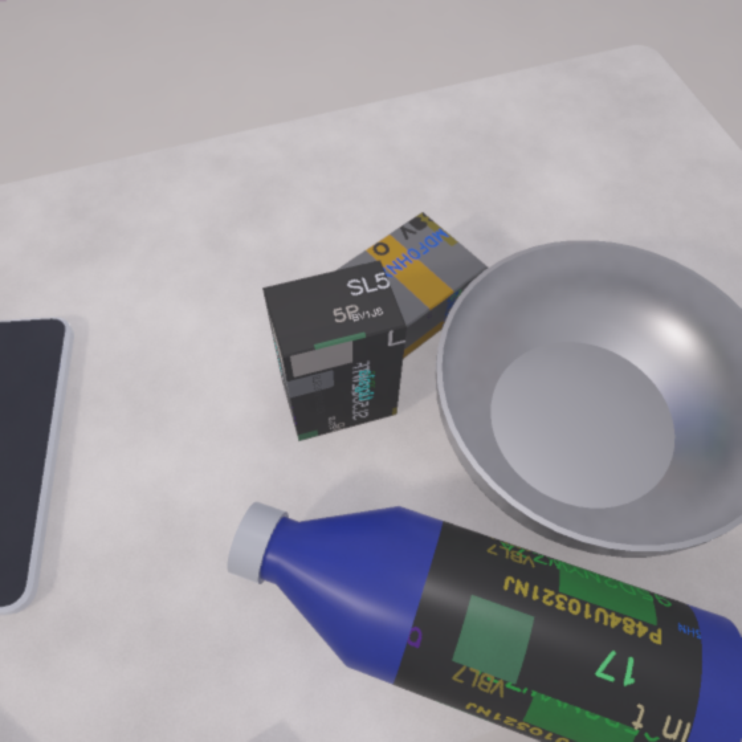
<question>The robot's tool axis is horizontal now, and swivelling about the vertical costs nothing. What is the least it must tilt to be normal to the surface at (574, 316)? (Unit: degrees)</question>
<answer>52</answer>
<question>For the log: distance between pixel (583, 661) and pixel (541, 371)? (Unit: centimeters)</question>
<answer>15.7</answer>
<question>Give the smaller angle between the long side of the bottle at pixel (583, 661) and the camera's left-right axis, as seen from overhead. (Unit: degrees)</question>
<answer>19</answer>
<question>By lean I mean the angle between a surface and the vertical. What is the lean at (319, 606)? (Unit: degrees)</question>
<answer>37</answer>
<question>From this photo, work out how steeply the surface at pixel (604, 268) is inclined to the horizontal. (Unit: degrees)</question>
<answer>76</answer>
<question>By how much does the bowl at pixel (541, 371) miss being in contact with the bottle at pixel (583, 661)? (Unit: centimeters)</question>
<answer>0.7</answer>
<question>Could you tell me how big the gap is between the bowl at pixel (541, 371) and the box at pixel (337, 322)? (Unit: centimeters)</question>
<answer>1.5</answer>
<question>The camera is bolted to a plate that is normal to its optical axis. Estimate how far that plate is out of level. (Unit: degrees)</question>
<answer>29</answer>
